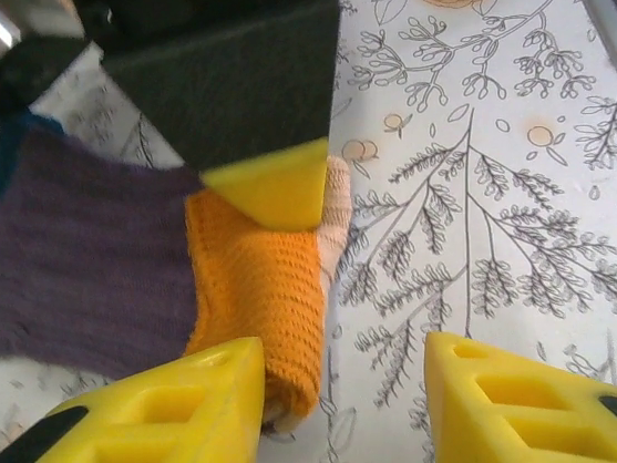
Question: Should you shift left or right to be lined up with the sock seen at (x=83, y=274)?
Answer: Left

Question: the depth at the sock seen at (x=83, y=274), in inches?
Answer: Around 6.0 inches

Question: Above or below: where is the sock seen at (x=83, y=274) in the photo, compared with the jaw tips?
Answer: Above

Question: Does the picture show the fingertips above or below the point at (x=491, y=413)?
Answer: Above

